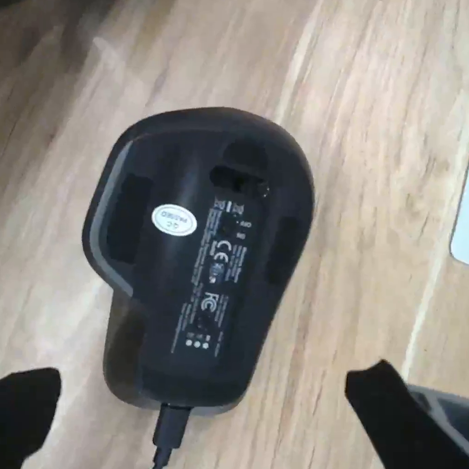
I'd like the real length of the mouse near (x=193, y=256), please. about 0.115 m
What width must the gripper clear to close on the mouse near (x=193, y=256)? about 0.077 m
